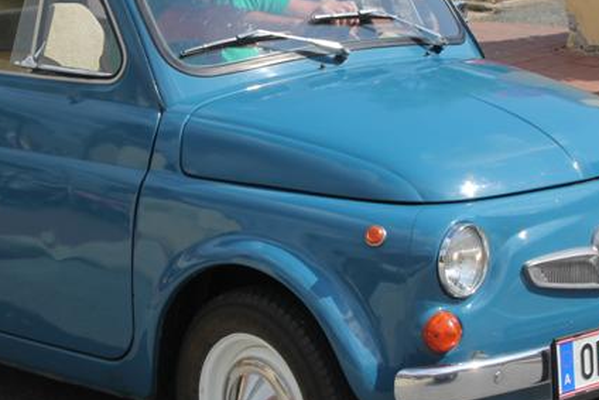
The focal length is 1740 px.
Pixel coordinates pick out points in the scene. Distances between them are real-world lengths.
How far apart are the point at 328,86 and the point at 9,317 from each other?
1.15 meters

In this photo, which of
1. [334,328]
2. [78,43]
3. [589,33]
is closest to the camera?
[334,328]

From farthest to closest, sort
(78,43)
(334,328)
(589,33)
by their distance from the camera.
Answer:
(589,33), (78,43), (334,328)

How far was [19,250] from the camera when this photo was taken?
494cm

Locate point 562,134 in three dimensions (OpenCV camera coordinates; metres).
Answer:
(0.70, -0.17, 4.63)

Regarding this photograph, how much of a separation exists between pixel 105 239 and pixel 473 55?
1397mm

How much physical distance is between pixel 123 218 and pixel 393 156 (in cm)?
81

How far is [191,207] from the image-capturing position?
4.54 meters

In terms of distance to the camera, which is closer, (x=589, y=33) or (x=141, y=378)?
(x=141, y=378)

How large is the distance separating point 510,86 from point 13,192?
145cm

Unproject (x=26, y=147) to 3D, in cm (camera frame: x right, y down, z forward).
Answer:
(-78, -15, 495)

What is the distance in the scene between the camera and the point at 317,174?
437 cm

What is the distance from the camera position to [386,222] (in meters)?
4.21

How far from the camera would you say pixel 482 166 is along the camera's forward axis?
172 inches

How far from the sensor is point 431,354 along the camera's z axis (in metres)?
4.19

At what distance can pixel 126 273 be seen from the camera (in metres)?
4.69

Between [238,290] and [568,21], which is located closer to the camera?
[238,290]

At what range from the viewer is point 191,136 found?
4.62 m

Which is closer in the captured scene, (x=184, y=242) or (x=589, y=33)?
(x=184, y=242)

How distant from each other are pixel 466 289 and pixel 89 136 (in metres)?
1.22

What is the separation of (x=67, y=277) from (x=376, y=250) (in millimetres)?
1057

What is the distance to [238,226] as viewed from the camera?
4427 mm

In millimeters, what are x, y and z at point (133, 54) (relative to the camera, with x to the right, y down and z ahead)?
(-459, -403, 4795)
